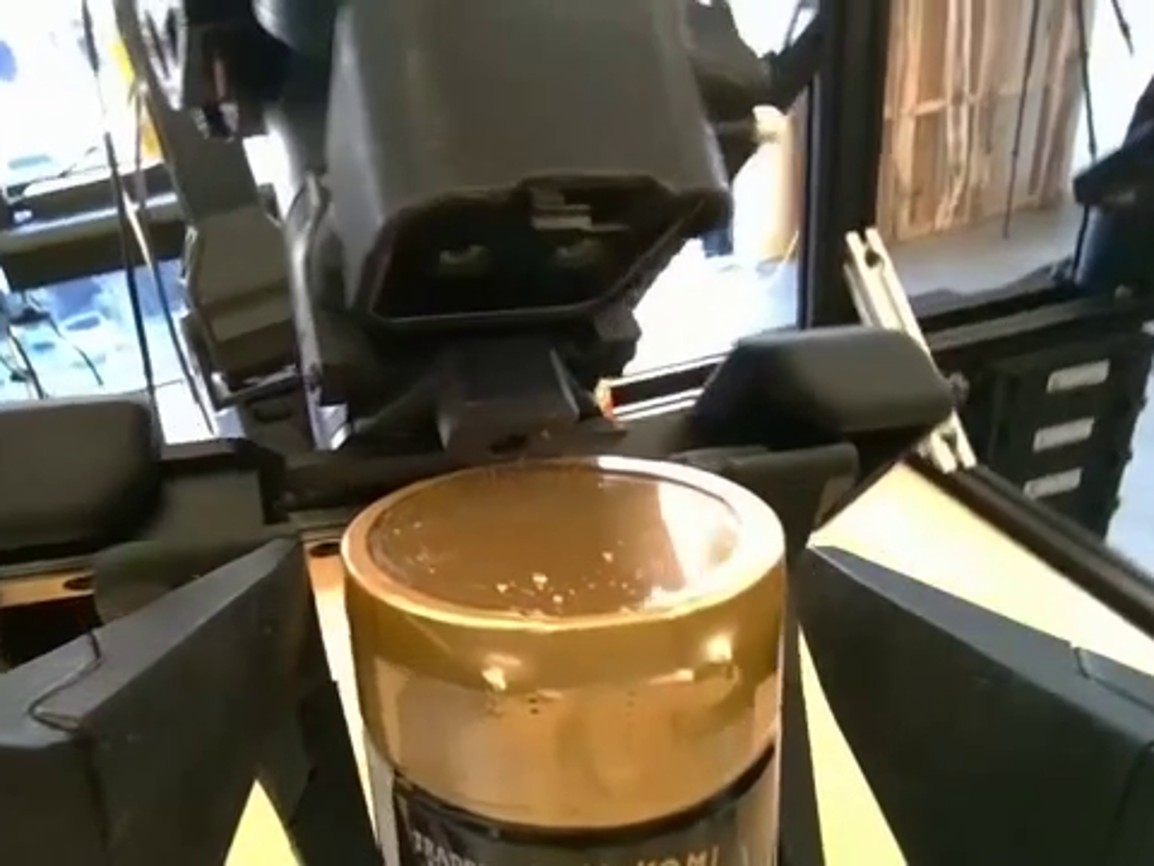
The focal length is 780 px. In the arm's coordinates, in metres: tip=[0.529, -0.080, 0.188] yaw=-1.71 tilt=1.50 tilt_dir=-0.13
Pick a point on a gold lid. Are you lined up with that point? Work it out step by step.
Gold lid: at (558, 566)
Spot straight below the gripper: (547, 576)
Offset right in the image ≈ 0.001 m
Offset up in the image ≈ -0.017 m
Image right, in the arm's axes = (cos(yaw), sin(yaw)) = (cos(-1.71), sin(-1.71)) = (-0.139, -0.990)
Image up, in the arm's axes = (-sin(yaw), cos(yaw)) = (0.990, -0.139)
Move = offset right · image right + offset up · image up = 0.001 · (-0.139, -0.990) + (-0.017) · (0.990, -0.139) = (-0.017, 0.001) m
Goal = tip + move = (0.529, -0.080) + (-0.017, 0.001) = (0.512, -0.079) m
Length of the move = √((-0.017)² + 0.001²) = 0.017 m
Lined up (within 0.02 m)? 0.017 < 0.02, so yes
